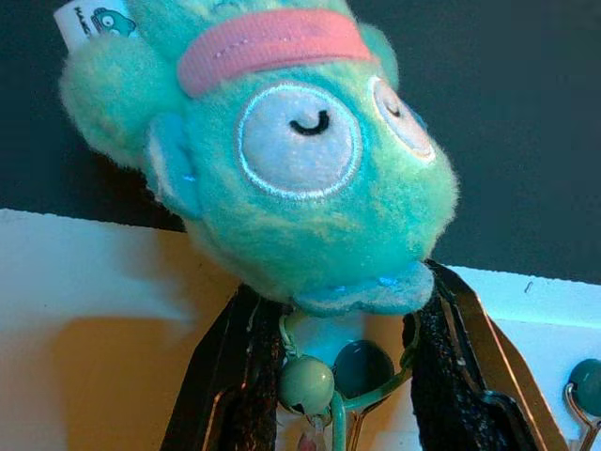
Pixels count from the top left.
> Say which is more distant from the camera: pixel (x=88, y=227) or the teal plush keychain seen at (x=282, y=161).
pixel (x=88, y=227)
> Which one's nearer, pixel (x=357, y=93) or pixel (x=57, y=404)?
pixel (x=357, y=93)
> For the log: distance between the teal bead seen at (x=305, y=385) and the round hook knob seen at (x=363, y=365) (m)?
0.023 metres
> What is the depth value of the round hook knob seen at (x=363, y=365) (m)?
0.105 metres
